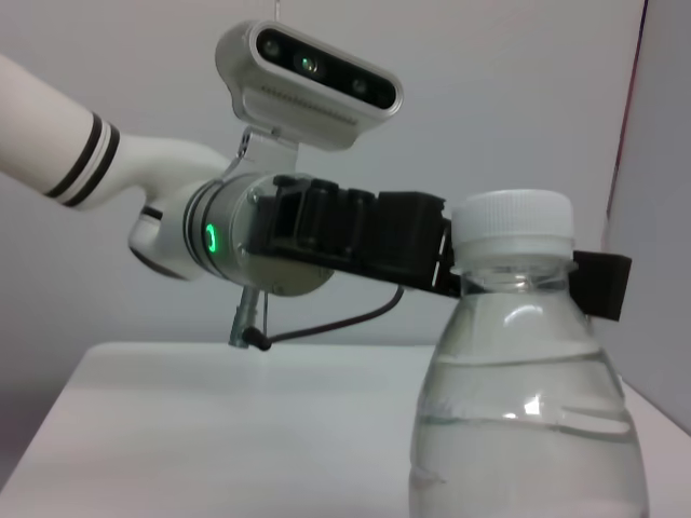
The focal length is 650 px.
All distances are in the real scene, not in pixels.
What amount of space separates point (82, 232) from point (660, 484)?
61.6cm

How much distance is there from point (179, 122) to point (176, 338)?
0.25 meters

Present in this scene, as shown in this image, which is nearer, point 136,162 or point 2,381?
point 136,162

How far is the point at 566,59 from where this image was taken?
737mm

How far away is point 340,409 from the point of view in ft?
2.06

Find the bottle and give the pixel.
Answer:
(518, 422)

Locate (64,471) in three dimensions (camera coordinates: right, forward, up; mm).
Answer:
(-217, 497, -159)

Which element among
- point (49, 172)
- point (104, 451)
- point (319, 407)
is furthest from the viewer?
point (319, 407)

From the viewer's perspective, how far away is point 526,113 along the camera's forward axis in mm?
748

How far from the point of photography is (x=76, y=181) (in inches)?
14.28

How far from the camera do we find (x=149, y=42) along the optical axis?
68.0cm

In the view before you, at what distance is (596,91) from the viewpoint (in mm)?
751

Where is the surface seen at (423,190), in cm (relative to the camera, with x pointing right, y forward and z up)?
(8.2, 75.9, 8.1)

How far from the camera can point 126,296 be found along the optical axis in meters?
0.74

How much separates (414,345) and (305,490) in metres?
0.34

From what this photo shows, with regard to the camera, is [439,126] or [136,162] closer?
[136,162]

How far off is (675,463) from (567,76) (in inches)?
16.56

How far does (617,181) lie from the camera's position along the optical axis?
30.68 inches
